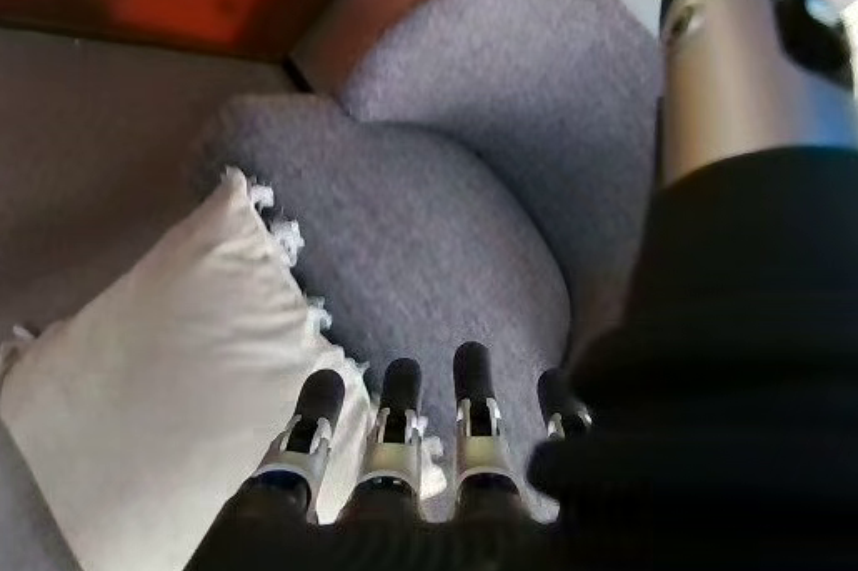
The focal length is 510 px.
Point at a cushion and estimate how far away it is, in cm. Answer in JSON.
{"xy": [172, 385], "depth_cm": 47.0}
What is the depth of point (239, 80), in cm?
118.5
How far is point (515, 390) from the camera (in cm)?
62.5
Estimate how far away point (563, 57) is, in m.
0.89
